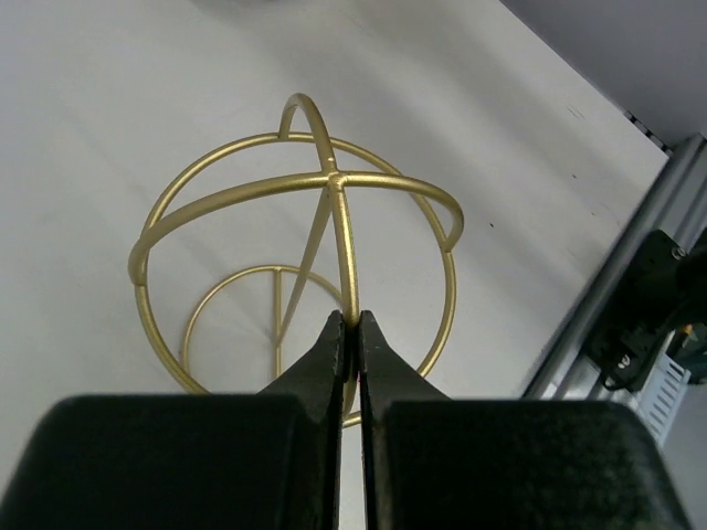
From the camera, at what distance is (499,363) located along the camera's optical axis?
1.302ft

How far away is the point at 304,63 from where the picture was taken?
0.460 meters

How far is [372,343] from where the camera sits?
11.2 cm

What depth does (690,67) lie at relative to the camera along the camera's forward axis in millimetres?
546

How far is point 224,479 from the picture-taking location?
30 millimetres

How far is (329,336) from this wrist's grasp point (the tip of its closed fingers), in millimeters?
32

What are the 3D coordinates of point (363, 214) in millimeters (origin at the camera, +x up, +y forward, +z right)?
(50, 413, 11)

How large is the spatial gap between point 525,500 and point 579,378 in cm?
43.8

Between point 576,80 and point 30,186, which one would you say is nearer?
point 30,186

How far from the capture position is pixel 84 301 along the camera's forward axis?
330mm

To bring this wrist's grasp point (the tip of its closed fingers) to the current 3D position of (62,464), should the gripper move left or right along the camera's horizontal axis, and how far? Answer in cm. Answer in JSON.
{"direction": "left", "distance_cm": 1.9}

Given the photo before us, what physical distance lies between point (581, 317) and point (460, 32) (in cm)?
37.5

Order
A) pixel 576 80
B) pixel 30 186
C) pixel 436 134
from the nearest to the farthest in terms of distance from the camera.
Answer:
1. pixel 30 186
2. pixel 436 134
3. pixel 576 80

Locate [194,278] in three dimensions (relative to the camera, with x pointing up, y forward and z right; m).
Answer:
(-0.010, 0.355, -0.129)

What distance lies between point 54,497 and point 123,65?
47.3 cm

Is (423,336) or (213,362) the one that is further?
(423,336)

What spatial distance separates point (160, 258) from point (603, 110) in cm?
56.8

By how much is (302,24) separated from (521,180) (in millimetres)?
301

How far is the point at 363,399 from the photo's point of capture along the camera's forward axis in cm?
7.6

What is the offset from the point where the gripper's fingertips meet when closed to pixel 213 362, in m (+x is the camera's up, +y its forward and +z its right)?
(-0.057, 0.188, -0.106)

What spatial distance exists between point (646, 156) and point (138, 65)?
606 millimetres

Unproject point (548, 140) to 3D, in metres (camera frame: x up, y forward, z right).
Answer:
(0.151, 0.515, 0.236)

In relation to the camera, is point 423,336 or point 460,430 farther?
point 423,336

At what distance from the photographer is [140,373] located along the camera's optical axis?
32.3cm

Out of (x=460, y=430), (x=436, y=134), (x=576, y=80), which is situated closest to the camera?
(x=460, y=430)

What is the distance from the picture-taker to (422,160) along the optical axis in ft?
1.487

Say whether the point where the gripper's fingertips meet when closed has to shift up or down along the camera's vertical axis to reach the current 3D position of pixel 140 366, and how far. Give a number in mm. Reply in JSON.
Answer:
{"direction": "down", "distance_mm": 57}
